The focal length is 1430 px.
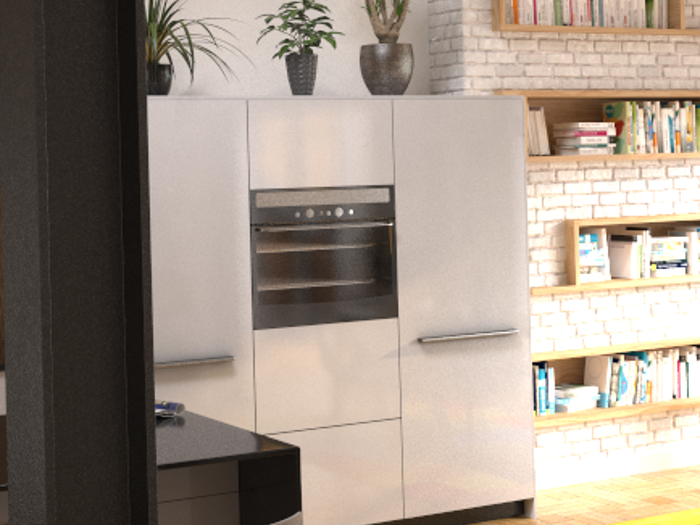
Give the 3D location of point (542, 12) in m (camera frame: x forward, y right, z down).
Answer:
(7.56, 1.01, -1.32)

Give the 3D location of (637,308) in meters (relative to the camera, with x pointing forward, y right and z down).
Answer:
(7.94, 1.54, 0.24)

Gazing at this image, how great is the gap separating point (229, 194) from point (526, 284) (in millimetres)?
1638

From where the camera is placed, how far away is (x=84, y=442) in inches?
66.4

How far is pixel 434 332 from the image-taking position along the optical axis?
6619 mm

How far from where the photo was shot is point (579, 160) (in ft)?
24.9

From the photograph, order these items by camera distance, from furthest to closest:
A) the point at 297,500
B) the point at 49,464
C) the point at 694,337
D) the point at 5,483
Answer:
the point at 694,337, the point at 297,500, the point at 5,483, the point at 49,464

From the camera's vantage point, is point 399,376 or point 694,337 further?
point 694,337

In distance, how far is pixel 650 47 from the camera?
26.0 feet

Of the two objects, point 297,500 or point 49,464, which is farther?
point 297,500

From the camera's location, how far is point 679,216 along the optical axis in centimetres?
798

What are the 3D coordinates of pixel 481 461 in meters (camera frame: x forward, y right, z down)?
(6.79, 0.60, 0.91)

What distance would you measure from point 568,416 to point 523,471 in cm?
83

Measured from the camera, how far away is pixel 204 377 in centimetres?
600

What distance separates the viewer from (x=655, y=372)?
8084mm

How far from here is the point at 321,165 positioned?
20.5ft

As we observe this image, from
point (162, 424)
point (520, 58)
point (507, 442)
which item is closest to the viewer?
point (162, 424)

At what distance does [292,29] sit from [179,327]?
1544mm

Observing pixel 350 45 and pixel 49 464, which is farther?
pixel 350 45

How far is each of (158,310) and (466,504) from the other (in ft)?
5.99

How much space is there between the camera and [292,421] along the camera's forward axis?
624 cm

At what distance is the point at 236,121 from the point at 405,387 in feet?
4.79

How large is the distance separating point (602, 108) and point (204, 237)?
3.06m
